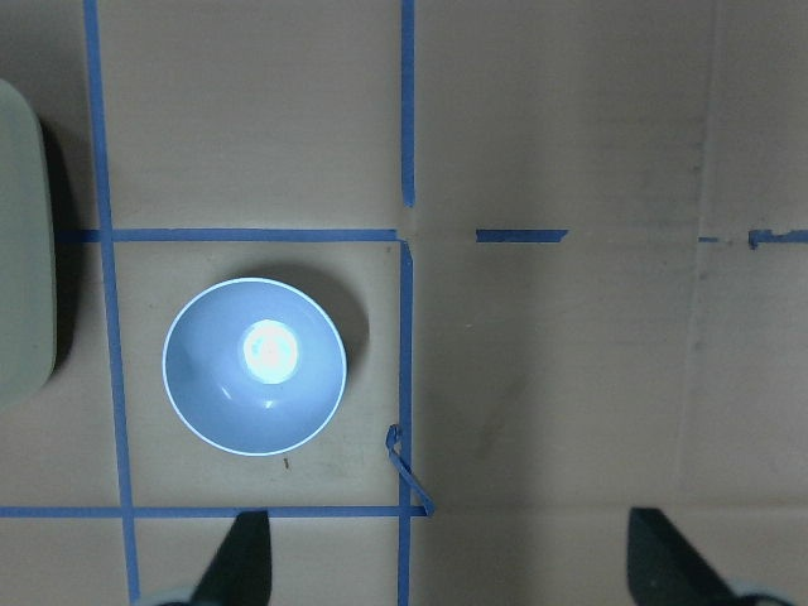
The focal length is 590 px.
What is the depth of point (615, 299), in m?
0.47
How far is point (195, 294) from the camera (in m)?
0.47
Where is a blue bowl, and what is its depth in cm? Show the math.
Location: (254, 354)
Opposite edges: (163, 366), (346, 366)
Apparent span = 346 − 163 = 183 px
Physical span ≈ 13.3 cm
Distance = focal length × physical span ÷ apparent span = 590 × 13.3 ÷ 183 = 42.9 cm
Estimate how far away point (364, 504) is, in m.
0.50
